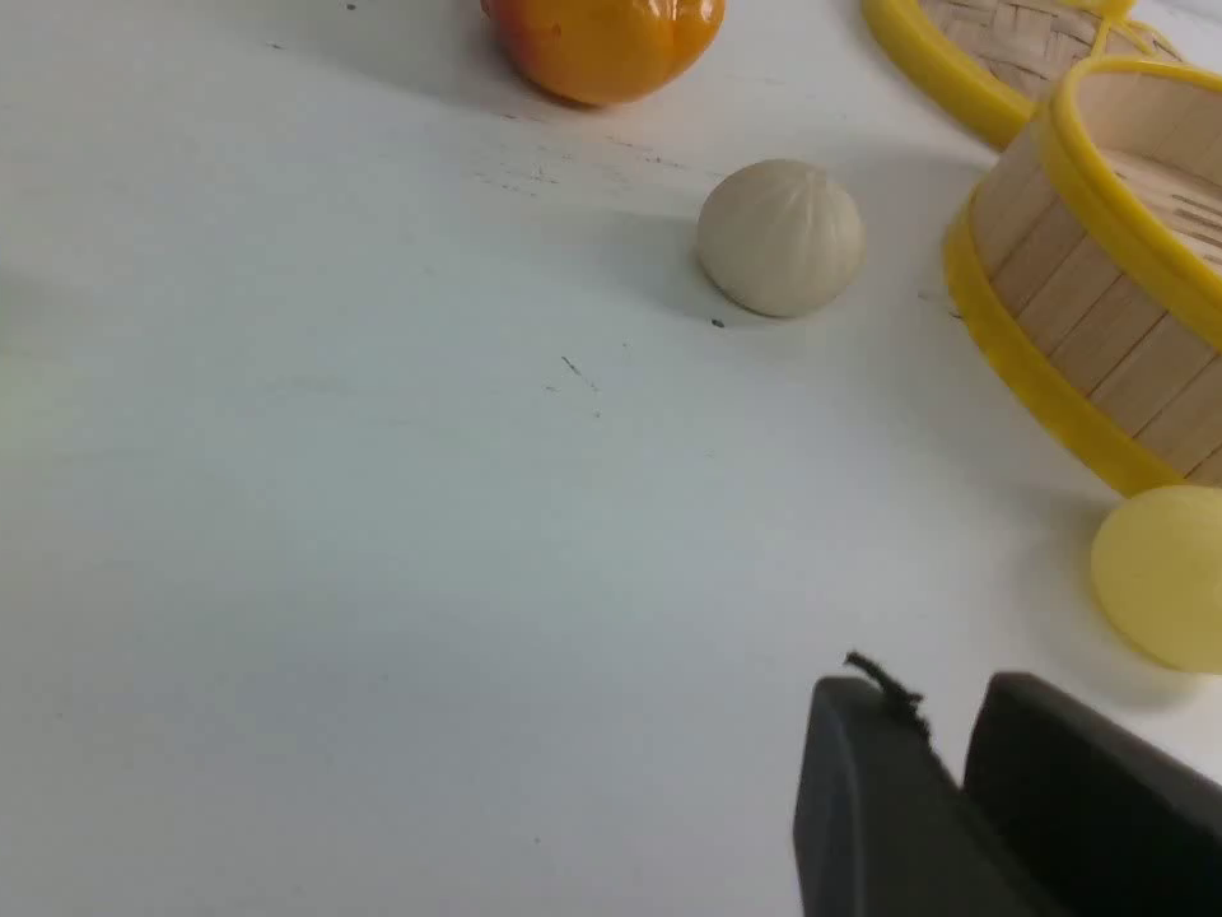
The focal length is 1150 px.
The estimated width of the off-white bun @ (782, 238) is five centimetres.
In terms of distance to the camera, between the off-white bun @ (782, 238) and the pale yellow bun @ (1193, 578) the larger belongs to the off-white bun.
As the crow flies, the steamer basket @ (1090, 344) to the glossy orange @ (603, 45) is eighteen centimetres.
